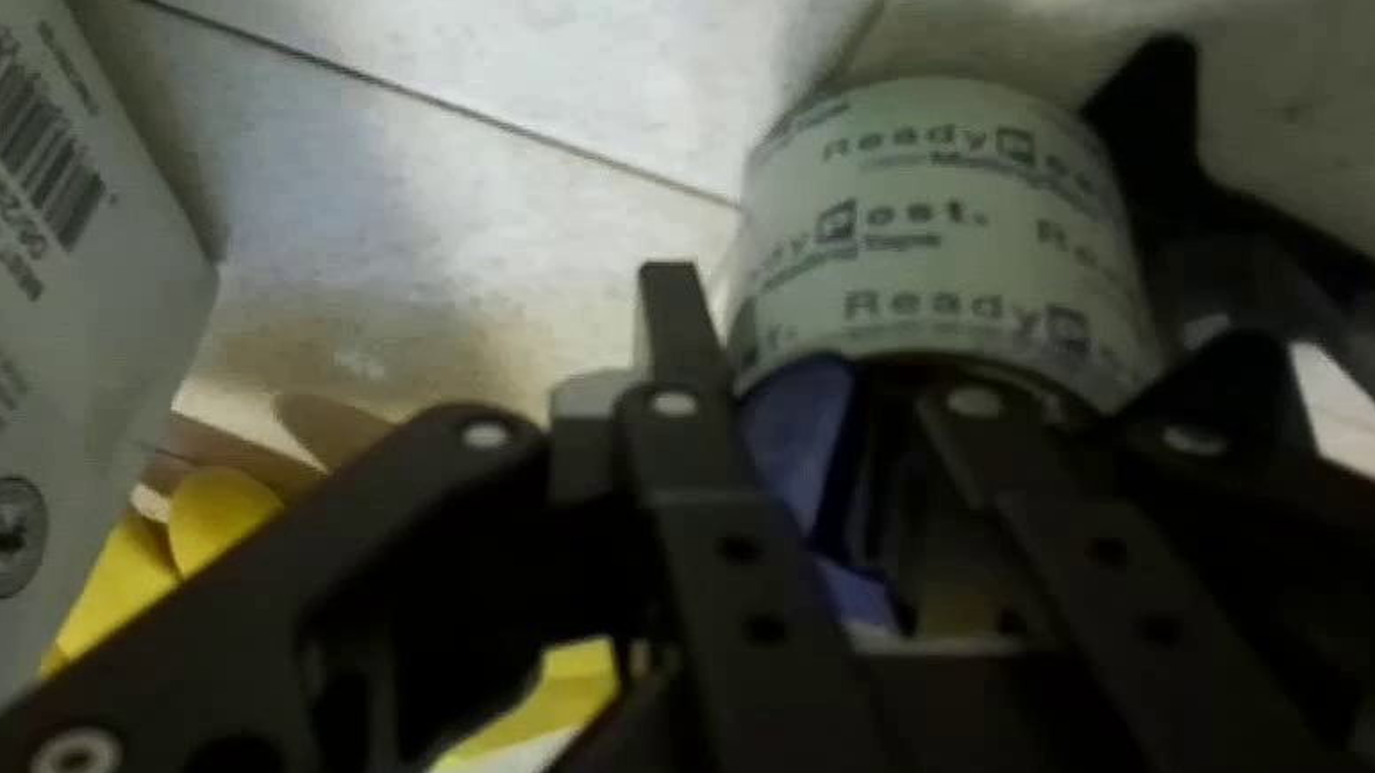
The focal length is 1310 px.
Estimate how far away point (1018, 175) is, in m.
0.154
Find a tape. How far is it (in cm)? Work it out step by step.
Pixel: (936, 216)
Endpoints: (739, 226), (1134, 249)
Size in pixels = √((1134 - 739)² + (249 - 226)²) = 396 px
Real size ≈ 4.7 cm
Depth = focal length × real size / size in pixels = 1310 × 4.7 / 396 = 15.5 cm
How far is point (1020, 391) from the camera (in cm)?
13.2
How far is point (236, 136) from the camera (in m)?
0.201
